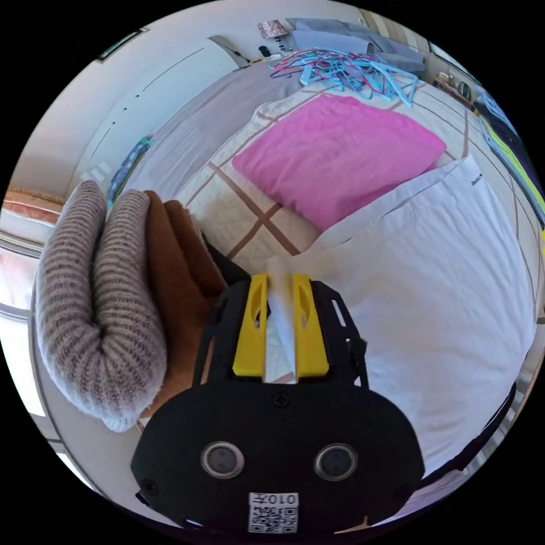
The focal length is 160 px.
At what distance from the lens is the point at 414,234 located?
0.541ft

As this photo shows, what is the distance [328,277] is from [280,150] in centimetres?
22.7

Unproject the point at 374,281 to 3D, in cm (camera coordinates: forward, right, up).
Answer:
(18.0, 12.7, -0.5)

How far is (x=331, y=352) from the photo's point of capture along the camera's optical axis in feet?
0.221

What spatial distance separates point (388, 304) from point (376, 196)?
14.2 centimetres

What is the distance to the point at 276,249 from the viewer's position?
9.29 inches

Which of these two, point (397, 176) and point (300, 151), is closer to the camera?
point (397, 176)

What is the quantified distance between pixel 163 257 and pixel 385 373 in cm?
29.4

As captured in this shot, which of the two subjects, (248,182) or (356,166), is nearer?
(356,166)

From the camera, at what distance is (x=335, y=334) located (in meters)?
0.075

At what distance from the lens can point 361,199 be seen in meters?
0.173

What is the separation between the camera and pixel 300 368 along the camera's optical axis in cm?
6.3

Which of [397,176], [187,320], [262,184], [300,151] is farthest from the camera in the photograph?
[262,184]

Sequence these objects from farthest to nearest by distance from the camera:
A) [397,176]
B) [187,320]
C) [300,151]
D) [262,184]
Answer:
[262,184] > [300,151] > [397,176] > [187,320]

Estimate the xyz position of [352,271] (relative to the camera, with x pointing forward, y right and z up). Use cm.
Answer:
(18.6, 9.7, 0.8)

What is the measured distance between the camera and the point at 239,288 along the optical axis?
104mm

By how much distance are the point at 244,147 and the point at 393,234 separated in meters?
0.335

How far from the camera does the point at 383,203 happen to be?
0.167 meters

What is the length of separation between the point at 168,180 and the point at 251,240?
44.8 cm

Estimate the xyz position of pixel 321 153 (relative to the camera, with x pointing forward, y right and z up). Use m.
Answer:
(0.186, 0.068, 0.183)

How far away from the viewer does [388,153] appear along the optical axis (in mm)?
154

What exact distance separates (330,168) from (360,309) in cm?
19.0
